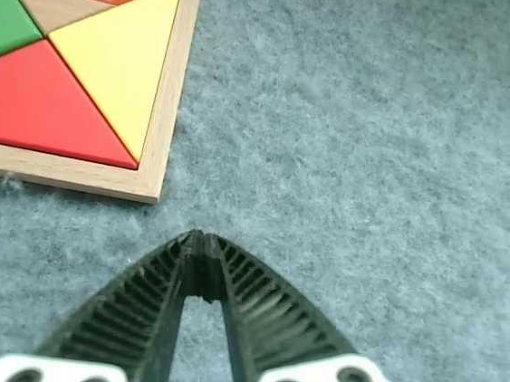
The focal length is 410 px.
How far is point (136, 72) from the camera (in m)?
0.17
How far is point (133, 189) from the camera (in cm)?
15.6
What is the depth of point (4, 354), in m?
0.14
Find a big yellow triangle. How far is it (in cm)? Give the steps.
Location: (114, 49)
Edges: (55, 46), (160, 72)
Size in pixels = sqrt((160 - 55)^2 + (72 - 46)^2) = 108 px
True size ≈ 4.4 cm
Distance from the camera = focal length * true size / size in pixels = 410 * 4.4 / 108 = 16.7 cm
